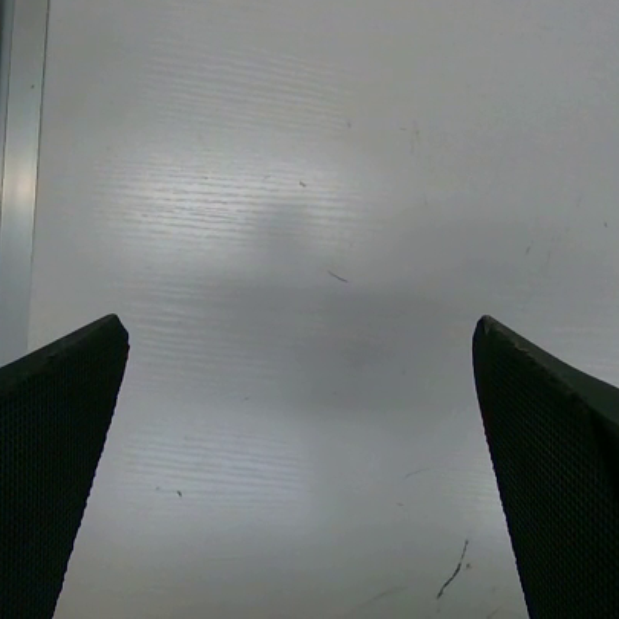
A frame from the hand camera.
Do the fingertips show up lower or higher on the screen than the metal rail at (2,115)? lower
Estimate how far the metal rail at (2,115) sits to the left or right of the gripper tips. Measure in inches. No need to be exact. 7 in to the left
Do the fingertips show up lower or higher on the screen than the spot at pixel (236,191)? lower
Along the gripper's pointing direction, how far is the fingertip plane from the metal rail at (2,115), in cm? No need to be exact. 19 cm
